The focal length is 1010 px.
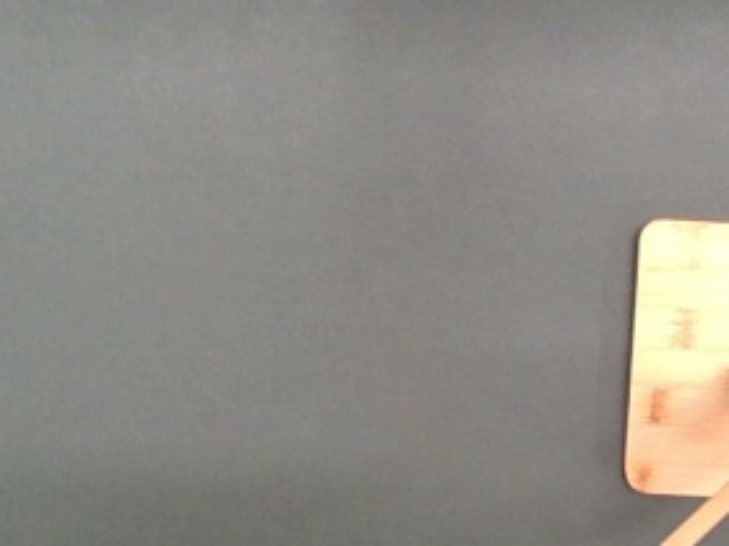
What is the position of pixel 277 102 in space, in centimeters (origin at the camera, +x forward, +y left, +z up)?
(60.6, 4.8, 9.9)

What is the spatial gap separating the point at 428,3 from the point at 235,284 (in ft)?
0.655

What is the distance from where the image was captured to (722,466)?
0.570 metres

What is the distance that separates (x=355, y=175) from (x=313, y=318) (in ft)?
0.289

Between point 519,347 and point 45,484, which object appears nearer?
point 519,347

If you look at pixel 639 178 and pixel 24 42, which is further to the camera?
pixel 24 42

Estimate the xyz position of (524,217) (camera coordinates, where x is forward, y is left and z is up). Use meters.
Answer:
(0.585, -0.094, 0.033)

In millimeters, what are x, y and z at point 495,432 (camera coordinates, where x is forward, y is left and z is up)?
(597, -79, -96)

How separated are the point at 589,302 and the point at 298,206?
18.0 centimetres

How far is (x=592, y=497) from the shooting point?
589 millimetres

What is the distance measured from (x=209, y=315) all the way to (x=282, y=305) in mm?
44

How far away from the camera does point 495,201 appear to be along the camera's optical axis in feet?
1.926

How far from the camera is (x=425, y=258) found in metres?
0.597

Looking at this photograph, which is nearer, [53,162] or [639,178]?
[639,178]

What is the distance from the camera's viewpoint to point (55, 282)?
2.096 feet

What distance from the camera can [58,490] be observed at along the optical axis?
64.9 cm

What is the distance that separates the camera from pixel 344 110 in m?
0.599

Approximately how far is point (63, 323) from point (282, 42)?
0.213 metres

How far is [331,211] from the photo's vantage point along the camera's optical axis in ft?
1.985

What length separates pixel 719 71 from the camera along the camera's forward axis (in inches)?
21.95
